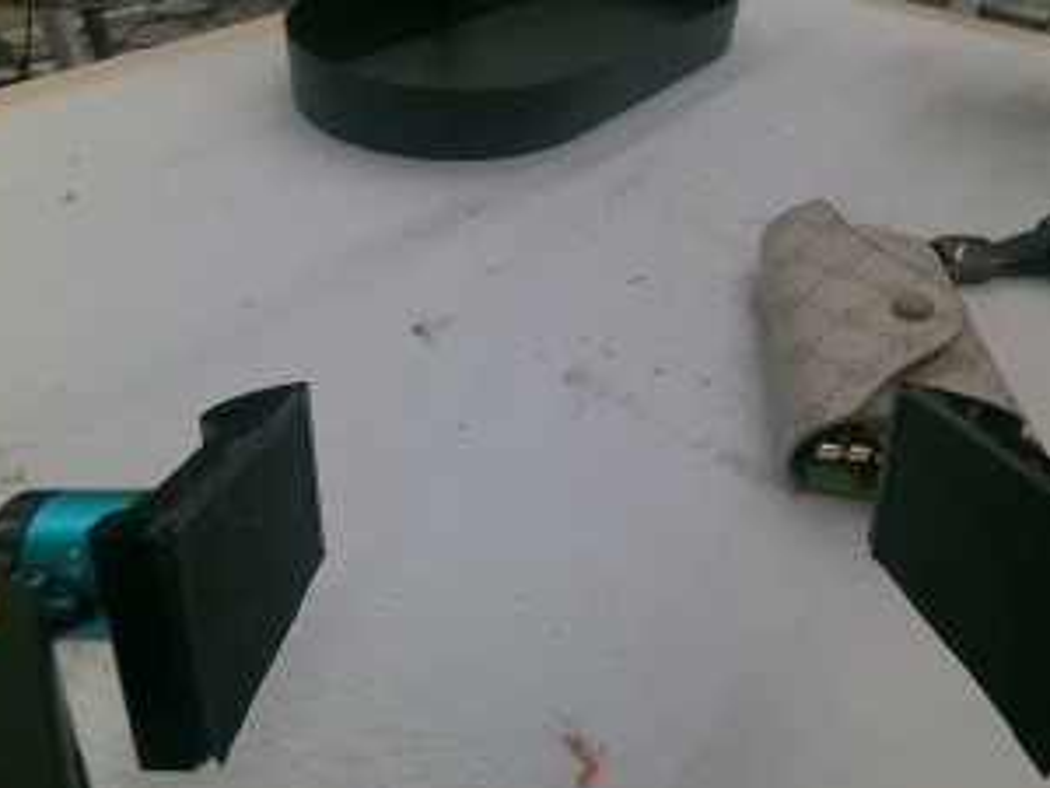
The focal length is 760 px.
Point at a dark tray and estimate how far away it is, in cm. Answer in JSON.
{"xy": [400, 96], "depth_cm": 30.6}
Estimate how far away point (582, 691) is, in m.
0.16
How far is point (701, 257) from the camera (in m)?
0.28
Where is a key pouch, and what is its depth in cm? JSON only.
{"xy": [869, 327], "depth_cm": 20.5}
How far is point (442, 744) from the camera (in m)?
0.15
